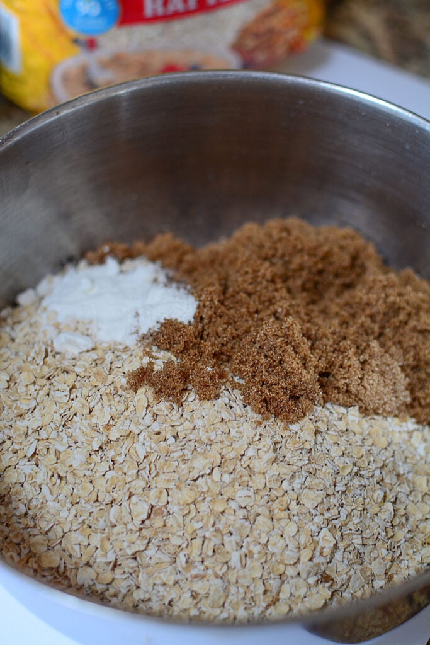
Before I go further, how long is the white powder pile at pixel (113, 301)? ~2.8 inches
